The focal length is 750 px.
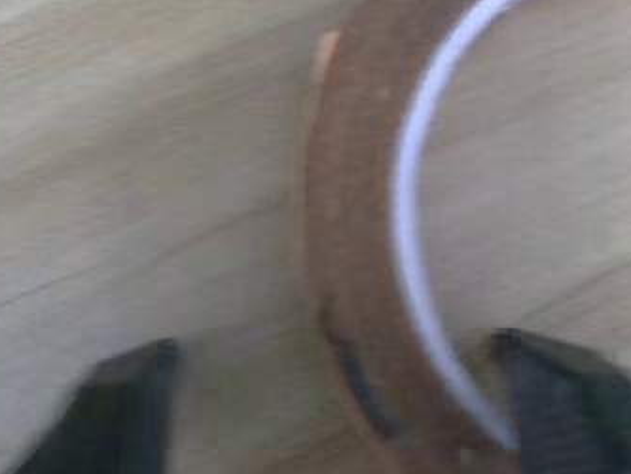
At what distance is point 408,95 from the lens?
0.353 feet

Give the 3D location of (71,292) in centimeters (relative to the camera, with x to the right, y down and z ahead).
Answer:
(-3.7, 0.8, 11.0)

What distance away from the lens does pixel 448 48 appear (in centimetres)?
10.8

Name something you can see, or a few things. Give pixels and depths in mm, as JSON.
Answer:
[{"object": "yellow tape roll", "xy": [383, 222], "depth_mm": 106}]

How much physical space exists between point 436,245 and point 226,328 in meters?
0.034

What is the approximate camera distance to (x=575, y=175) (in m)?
0.117

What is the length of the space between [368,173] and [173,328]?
37 mm

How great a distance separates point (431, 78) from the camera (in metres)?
0.107

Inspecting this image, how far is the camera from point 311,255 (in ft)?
0.358

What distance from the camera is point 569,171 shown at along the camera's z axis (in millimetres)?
117

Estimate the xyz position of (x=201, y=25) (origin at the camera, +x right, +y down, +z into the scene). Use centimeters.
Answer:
(-1.7, -3.2, 11.6)

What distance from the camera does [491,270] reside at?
4.49 inches

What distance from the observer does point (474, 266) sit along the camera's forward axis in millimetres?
114

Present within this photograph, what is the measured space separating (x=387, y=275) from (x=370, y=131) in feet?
0.067
